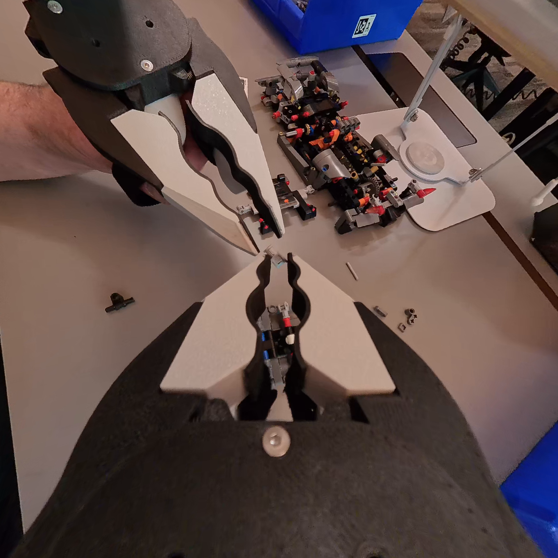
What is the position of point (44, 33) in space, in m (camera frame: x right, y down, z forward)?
(-0.111, -0.116, 0.111)

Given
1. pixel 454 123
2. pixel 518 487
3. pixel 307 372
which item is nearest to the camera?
pixel 307 372

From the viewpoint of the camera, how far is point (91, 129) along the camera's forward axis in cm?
11.9

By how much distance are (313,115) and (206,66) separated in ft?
0.697

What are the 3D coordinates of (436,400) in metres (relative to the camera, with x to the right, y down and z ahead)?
(0.041, 0.032, 0.061)

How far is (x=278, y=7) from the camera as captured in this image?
383mm

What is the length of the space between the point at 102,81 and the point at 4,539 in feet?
1.228

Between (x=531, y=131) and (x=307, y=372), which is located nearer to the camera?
(x=307, y=372)

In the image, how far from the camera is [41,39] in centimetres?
11.3

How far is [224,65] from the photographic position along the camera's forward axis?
0.466ft

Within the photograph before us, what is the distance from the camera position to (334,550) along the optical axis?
37 millimetres

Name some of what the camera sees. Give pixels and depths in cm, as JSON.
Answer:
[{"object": "smaller subassembly", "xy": [289, 198], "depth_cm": 27.3}, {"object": "half-built model", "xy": [332, 157], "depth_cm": 27.5}]

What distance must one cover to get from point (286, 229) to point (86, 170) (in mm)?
210

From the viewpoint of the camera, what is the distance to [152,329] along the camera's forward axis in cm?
22.0

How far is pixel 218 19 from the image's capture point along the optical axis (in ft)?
1.338

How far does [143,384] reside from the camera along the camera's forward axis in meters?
0.064

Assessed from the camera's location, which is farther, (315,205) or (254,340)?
(315,205)

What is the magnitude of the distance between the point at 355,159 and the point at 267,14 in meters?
0.370
